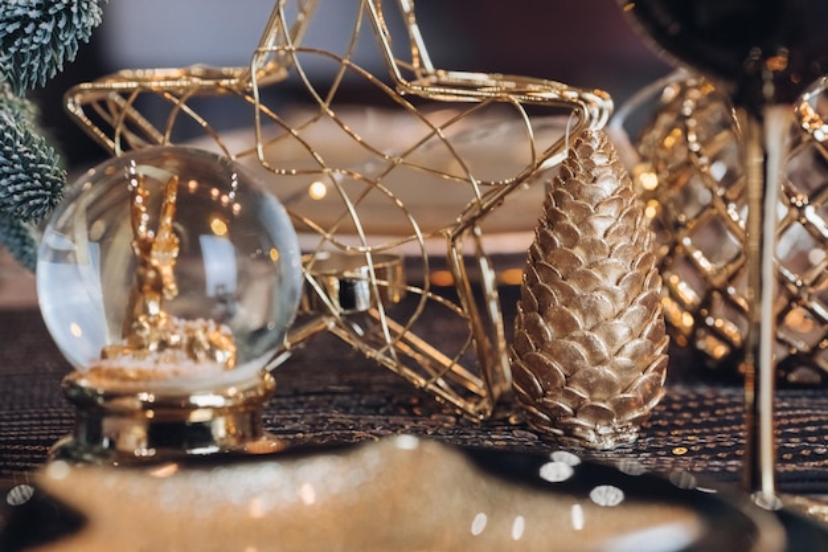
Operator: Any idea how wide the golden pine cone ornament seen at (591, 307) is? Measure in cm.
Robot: 4.9cm
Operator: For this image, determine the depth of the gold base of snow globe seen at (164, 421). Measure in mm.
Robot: 484mm
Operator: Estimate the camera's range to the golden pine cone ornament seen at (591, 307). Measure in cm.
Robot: 52.8cm
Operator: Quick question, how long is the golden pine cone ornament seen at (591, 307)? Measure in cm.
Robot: 10.8cm
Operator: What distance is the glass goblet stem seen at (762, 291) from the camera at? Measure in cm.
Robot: 46.7cm
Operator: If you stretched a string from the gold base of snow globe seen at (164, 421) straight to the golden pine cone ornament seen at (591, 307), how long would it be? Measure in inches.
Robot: 5.8in
